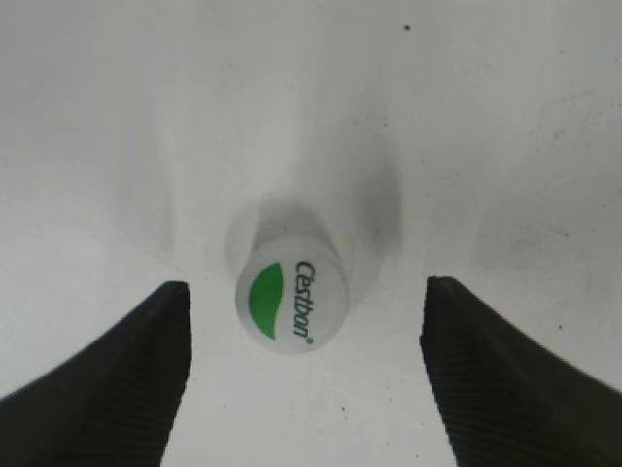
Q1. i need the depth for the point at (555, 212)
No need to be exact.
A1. 13 centimeters

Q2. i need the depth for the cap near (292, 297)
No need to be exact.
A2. 13 centimeters

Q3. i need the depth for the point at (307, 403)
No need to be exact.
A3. 15 centimeters

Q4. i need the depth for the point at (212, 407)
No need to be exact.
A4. 15 centimeters

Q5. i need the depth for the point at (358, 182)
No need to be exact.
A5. 13 centimeters

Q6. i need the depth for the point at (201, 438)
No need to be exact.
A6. 15 centimeters

